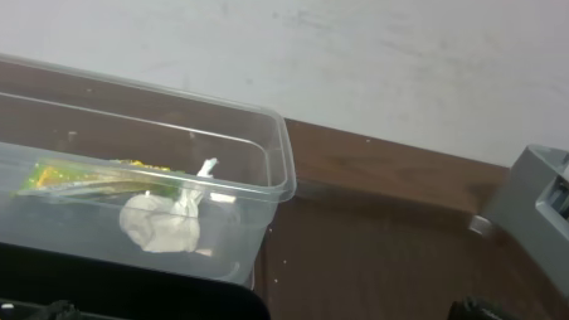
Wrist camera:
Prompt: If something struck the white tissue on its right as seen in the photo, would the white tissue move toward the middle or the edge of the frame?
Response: the edge

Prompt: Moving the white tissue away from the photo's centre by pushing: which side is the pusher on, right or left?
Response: right

